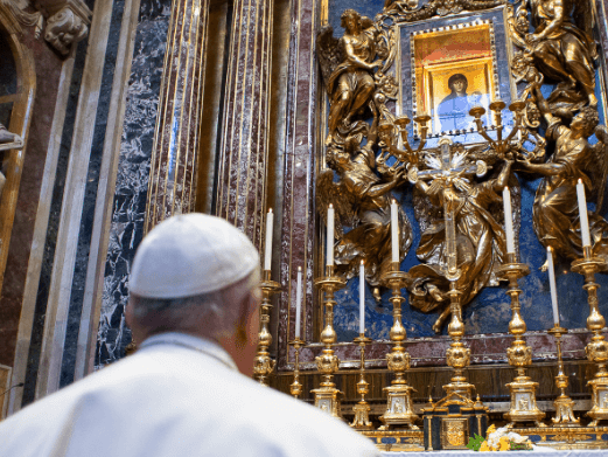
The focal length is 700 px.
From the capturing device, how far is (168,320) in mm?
1352

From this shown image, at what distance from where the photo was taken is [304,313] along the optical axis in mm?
6280

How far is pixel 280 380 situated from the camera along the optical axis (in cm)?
591

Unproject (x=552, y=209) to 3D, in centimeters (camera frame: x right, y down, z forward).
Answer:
(213, -16, 600)

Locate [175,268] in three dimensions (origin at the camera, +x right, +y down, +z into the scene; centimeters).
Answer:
(-25, 8, 136)

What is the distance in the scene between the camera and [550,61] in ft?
21.6

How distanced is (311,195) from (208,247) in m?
5.42

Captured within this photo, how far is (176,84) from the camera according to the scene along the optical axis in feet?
24.1

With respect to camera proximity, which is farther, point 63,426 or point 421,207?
point 421,207

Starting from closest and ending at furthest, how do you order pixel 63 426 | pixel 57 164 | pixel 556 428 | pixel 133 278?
1. pixel 63 426
2. pixel 133 278
3. pixel 556 428
4. pixel 57 164

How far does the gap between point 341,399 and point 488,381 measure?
1211 mm

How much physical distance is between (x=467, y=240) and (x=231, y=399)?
17.5 feet

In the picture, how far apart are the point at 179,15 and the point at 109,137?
4.97 feet

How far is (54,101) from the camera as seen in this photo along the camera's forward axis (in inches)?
308

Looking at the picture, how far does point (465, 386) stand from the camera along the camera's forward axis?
393cm

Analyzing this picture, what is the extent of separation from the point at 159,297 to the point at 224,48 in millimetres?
7215

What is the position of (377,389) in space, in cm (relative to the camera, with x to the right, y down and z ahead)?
(60, 132, 569)

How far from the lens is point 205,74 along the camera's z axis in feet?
25.9

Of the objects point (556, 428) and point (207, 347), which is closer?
point (207, 347)

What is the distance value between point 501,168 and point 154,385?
5.73 metres

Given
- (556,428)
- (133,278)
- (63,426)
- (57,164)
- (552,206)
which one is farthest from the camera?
(57,164)

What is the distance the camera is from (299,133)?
706 centimetres

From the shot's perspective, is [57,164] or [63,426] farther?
[57,164]
